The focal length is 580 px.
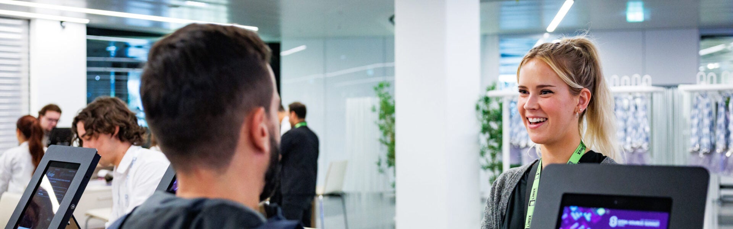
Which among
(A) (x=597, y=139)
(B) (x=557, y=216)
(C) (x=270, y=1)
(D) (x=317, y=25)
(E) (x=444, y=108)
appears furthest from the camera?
(D) (x=317, y=25)

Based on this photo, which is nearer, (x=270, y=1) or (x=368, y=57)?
(x=270, y=1)

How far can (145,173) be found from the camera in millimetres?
2525

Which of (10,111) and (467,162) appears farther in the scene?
(10,111)

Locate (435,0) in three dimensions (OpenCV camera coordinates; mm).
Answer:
(540, -895, 4562)

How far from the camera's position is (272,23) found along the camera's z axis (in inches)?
326

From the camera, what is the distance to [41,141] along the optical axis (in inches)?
183

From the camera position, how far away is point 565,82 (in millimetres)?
1601

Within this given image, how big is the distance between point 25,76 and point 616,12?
7.89 m

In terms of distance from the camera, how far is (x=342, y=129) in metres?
10.1

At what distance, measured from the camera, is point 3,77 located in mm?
7621

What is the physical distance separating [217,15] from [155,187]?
18.0 feet

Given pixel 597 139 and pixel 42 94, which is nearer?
pixel 597 139

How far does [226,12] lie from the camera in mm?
7262

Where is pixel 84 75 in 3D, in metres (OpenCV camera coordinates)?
(-3.94, -0.54, 8.08)

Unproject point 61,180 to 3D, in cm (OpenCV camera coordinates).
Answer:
(-91, 20, 174)

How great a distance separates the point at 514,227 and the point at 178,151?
1.07 m

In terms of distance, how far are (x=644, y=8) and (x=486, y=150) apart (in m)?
2.97

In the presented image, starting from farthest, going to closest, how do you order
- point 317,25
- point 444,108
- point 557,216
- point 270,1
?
point 317,25 → point 270,1 → point 444,108 → point 557,216

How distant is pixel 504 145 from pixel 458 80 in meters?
0.78

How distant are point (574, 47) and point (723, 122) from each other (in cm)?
446

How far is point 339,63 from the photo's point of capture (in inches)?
398

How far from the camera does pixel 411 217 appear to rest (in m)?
4.70
